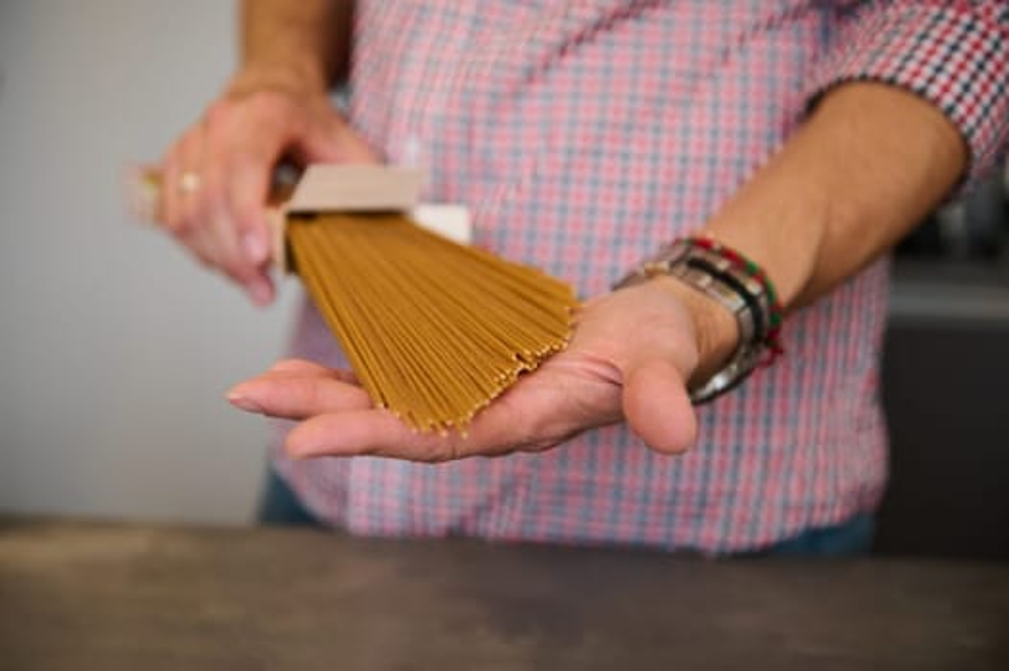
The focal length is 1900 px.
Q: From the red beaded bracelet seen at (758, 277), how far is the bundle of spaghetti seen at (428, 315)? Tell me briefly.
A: Approximately 5.6 inches.
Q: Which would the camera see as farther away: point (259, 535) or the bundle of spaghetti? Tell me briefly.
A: Point (259, 535).
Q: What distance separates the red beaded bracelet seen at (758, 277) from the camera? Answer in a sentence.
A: I'd say 31.0 inches.
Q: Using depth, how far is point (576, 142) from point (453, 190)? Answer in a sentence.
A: I get 2.7 inches.
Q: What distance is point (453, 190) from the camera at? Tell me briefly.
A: About 37.4 inches.
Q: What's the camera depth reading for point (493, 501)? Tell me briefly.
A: Roughly 36.9 inches from the viewpoint.
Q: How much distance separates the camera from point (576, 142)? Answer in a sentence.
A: It's 36.6 inches away.
